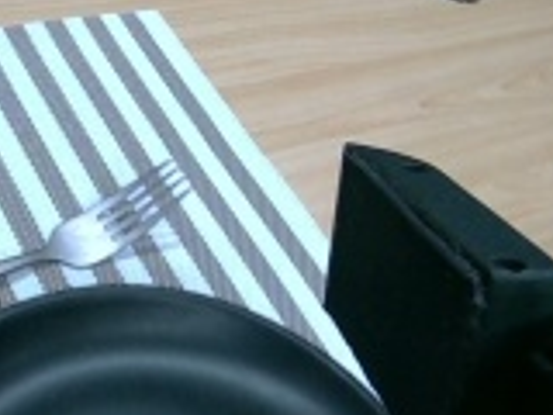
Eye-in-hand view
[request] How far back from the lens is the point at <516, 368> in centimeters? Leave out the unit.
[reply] 8.6
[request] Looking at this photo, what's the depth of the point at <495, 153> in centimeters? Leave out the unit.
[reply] 46.5
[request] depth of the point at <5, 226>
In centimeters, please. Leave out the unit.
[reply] 29.5
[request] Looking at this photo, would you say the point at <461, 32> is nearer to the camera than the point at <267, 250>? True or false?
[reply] False.
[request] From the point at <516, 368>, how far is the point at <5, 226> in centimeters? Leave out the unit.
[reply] 25.0
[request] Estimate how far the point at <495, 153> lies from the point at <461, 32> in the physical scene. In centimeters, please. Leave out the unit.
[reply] 11.2
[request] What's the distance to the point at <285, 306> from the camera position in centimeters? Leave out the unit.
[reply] 33.1
